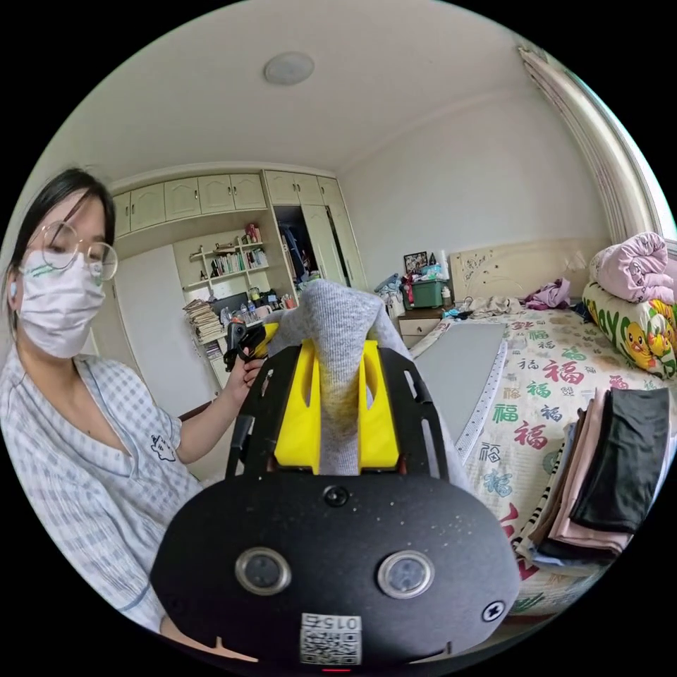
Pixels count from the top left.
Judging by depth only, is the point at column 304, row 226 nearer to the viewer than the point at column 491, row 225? no
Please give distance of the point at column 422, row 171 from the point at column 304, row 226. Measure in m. 1.9
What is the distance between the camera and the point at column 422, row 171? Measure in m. 2.0
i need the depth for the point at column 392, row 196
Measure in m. 2.5
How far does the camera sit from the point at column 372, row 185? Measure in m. 2.6
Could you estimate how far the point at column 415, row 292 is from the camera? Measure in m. 2.5
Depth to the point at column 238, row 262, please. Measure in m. 2.6
